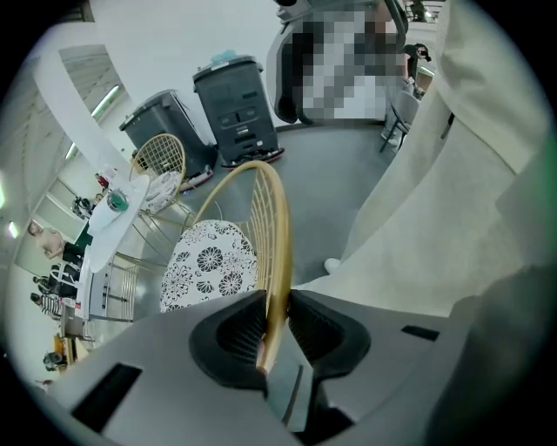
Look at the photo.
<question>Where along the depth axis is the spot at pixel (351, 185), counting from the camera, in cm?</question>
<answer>107.3</answer>
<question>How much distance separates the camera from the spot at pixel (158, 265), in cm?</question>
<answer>94.8</answer>
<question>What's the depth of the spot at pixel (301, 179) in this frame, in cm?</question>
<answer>117.9</answer>
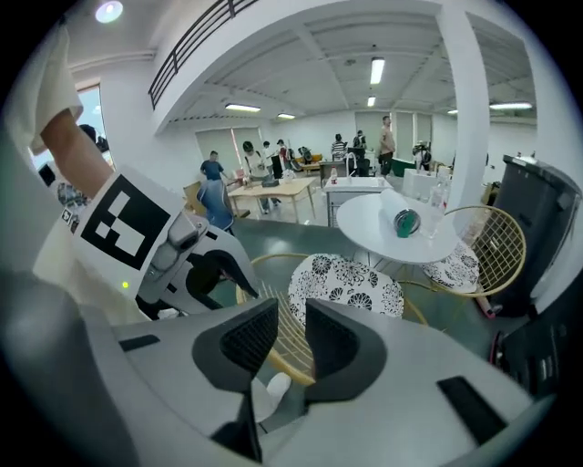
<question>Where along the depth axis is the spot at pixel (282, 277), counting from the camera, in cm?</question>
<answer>118.9</answer>
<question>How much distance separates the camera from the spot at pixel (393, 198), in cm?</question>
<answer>43.8</answer>
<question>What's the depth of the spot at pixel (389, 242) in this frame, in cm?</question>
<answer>37.6</answer>
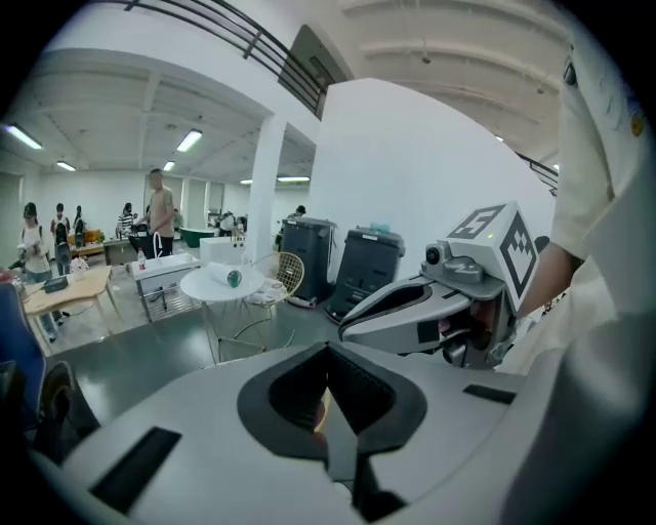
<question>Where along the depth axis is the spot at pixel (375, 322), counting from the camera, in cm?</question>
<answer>11.2</answer>
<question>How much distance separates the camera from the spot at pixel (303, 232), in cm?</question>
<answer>170.7</answer>
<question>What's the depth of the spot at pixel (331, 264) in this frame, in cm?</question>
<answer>208.5</answer>
